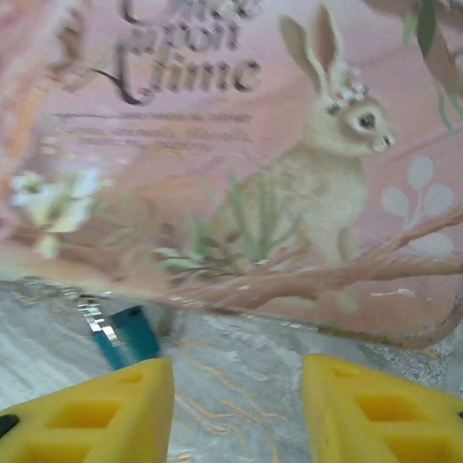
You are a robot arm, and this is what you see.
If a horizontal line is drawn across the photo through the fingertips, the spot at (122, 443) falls below it.
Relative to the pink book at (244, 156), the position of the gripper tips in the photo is lower.
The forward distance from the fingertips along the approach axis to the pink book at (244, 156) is 4.0 cm.
